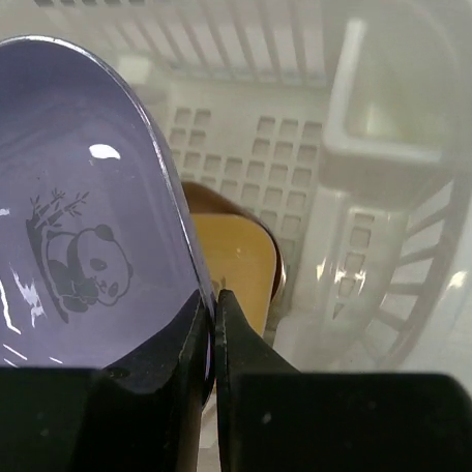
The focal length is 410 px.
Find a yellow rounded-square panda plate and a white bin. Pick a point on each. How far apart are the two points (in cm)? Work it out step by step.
Yellow rounded-square panda plate: pixel (238, 248), depth ≈ 31.1 cm
White bin: pixel (347, 118), depth ≈ 26.5 cm
Gap in the image plane ≈ 11.1 cm
Depth gap = 31.1 − 26.5 = 4.6 cm
Total distance = √(gap in the image plane² + depth gap²) = √(11.1² + 4.6²) = 12.0 cm
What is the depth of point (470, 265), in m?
0.18
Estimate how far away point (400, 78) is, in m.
0.26
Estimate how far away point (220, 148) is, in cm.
39.0
